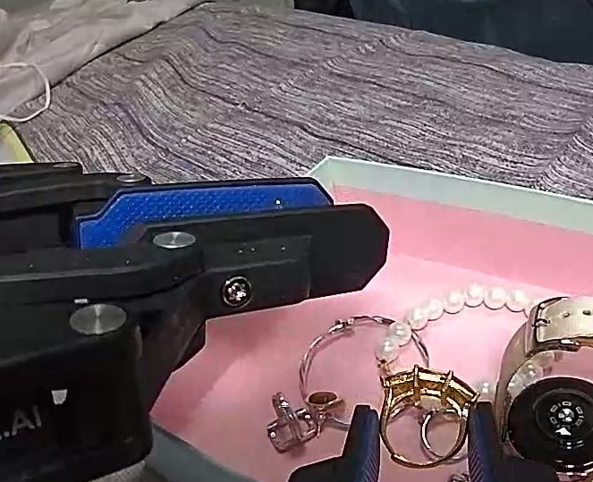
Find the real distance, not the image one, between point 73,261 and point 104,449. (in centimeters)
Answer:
2.6 cm
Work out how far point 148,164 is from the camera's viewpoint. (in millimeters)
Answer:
378 mm
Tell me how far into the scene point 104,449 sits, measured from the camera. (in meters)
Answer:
0.062 m
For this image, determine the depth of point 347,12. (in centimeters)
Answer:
168.4 cm
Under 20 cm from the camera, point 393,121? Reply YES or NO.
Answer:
NO
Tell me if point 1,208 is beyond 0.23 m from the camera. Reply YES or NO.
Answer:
NO
